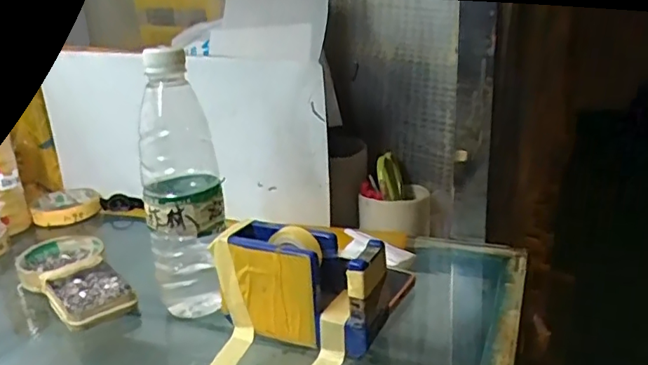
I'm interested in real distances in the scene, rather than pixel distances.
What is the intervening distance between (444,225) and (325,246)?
267 millimetres

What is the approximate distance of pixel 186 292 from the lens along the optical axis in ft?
1.624

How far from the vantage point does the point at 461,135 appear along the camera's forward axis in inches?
23.86

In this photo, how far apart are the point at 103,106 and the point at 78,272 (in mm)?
251

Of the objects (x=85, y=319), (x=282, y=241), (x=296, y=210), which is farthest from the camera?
(x=296, y=210)

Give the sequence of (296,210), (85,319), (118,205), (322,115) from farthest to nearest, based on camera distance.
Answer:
(118,205)
(296,210)
(322,115)
(85,319)

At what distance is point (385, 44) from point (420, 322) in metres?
0.359

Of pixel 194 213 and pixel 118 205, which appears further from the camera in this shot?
pixel 118 205

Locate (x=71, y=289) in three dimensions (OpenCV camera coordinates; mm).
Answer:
(-245, 104, 540)

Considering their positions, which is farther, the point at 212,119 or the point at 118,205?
the point at 118,205

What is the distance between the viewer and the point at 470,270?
0.591m

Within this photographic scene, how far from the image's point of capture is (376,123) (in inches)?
28.13

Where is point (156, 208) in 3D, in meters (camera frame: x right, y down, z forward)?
(-0.138, 0.022, 0.459)

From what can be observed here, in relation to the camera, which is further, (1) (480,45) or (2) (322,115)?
(2) (322,115)

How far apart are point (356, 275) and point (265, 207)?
30.6cm

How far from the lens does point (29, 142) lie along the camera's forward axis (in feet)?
2.580

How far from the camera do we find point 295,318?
0.433 meters

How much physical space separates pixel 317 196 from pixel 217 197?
0.618ft

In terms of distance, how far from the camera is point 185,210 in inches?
17.94

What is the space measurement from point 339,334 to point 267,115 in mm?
291

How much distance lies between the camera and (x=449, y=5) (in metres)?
0.611

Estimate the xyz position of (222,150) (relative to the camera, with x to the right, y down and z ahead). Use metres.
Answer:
(-0.121, -0.038, 0.666)

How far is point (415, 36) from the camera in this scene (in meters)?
0.635
